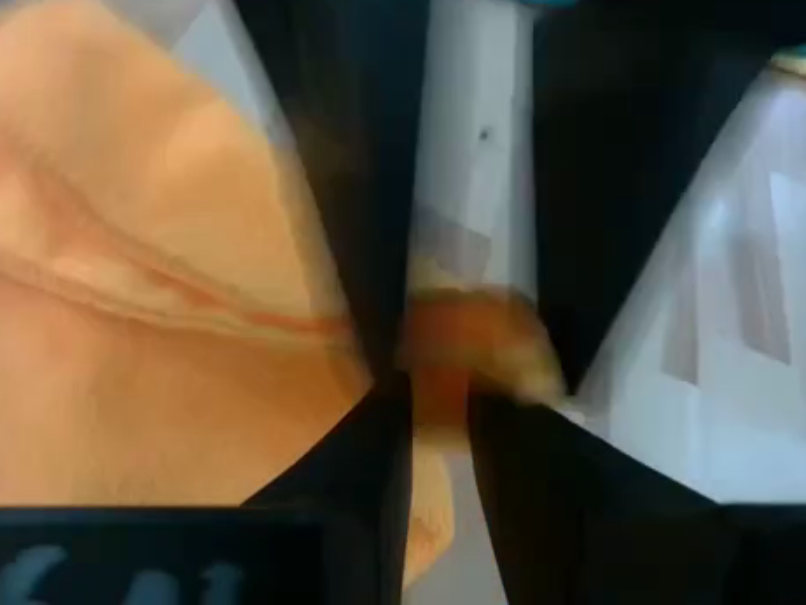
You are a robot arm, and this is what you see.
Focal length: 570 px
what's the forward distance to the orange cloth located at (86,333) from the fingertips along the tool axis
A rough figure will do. 0.04 m.
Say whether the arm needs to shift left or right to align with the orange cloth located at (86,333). Left.
